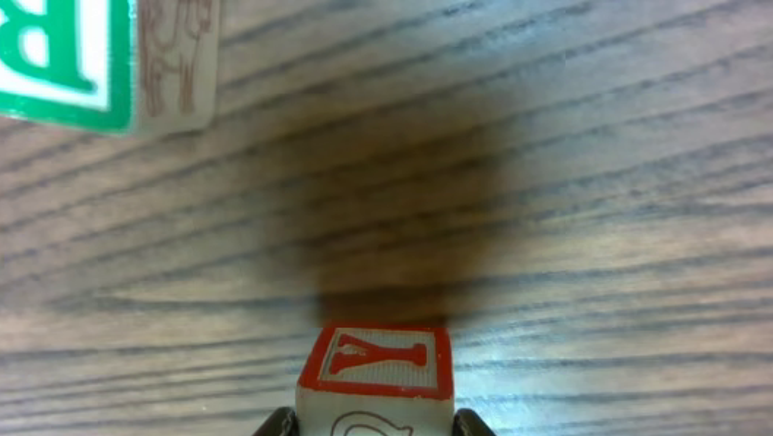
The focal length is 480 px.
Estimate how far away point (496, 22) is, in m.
0.091
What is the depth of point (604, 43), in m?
0.091
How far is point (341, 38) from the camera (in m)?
0.095
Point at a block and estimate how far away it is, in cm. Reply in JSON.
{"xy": [376, 378], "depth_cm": 9.0}
